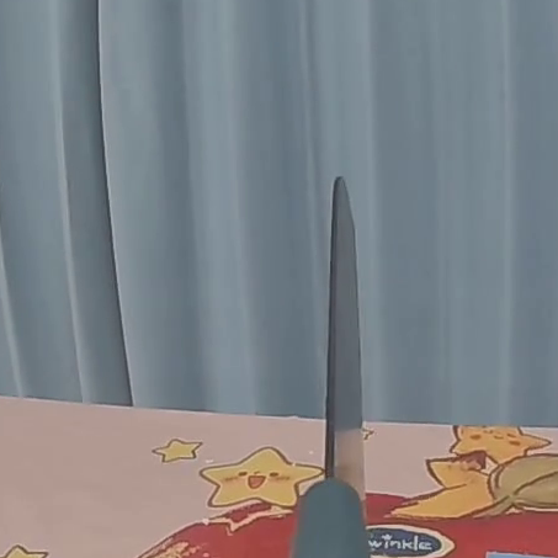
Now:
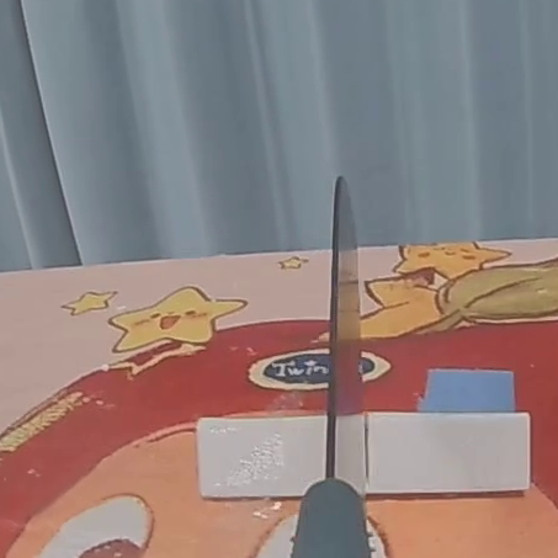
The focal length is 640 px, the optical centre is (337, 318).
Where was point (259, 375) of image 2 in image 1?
hidden
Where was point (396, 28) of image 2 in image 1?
[446, 196]
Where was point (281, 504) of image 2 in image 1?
out of view
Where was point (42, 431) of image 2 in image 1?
out of view
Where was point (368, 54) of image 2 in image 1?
[419, 217]
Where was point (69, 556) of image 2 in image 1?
out of view
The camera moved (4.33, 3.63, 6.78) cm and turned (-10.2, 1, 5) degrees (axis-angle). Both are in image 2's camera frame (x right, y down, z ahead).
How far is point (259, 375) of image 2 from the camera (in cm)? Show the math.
Same point in image 1: hidden, so can't triangulate
Estimated depth ≈ 30.3 cm
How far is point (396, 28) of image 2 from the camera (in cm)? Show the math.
Same point in image 1: (446, 196)
Lens distortion: too large to triangulate
Estimated depth ≈ 83.1 cm
